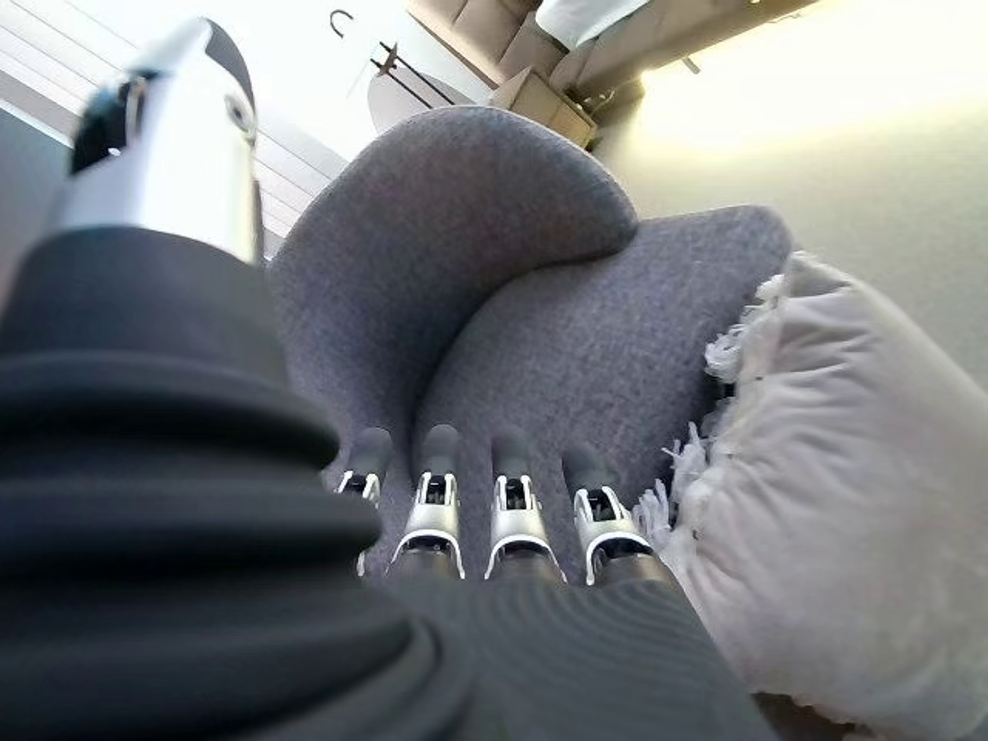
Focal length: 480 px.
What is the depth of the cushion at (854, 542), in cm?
40.4
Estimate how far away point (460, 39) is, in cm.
197.1
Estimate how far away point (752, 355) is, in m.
0.49
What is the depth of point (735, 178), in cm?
118.4
